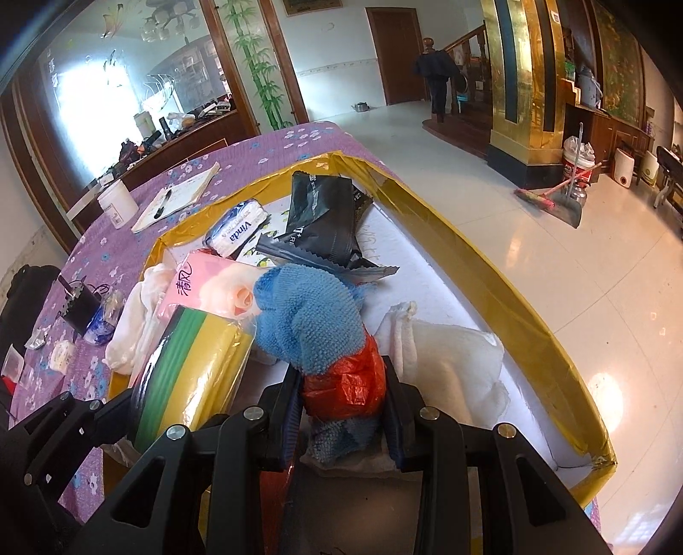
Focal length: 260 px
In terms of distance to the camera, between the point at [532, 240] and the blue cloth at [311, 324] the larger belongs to the point at [532, 240].
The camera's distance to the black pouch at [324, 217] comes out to 141 millimetres.
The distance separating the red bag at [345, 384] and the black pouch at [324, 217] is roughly 92 millimetres.
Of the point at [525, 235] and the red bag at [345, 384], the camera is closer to the red bag at [345, 384].
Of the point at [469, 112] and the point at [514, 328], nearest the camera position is the point at [514, 328].
